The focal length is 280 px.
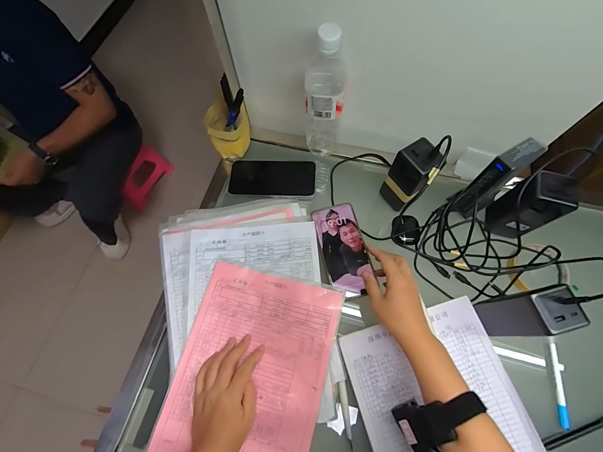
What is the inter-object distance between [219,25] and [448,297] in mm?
530

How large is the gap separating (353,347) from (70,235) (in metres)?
1.592

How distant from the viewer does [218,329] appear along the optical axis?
43.6cm

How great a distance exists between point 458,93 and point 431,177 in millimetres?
271

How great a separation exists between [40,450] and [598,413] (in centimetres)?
221.9

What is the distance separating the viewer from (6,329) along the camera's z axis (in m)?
1.387

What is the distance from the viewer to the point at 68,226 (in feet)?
4.471

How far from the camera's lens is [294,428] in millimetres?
389

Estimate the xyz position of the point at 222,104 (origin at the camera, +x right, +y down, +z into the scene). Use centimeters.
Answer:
(-14.7, -22.5, 51.9)

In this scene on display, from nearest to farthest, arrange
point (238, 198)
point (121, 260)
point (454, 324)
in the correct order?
point (454, 324) → point (238, 198) → point (121, 260)

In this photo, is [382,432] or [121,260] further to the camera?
[121,260]

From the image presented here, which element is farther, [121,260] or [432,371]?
[121,260]

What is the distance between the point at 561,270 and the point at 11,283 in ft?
6.725

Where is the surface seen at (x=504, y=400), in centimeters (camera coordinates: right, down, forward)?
(28.4, 24.5, 39.3)

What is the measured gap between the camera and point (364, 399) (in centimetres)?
39.8

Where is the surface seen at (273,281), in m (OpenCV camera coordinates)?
(-0.045, 0.090, 0.455)

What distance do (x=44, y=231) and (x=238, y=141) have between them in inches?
55.00

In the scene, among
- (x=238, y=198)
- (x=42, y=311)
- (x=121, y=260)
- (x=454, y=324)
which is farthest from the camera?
(x=42, y=311)

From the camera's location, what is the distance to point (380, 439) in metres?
0.379

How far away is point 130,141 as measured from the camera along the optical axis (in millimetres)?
1058

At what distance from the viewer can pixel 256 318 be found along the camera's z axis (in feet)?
1.440

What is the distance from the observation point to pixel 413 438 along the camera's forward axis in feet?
1.101

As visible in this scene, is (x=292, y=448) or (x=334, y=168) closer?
(x=292, y=448)
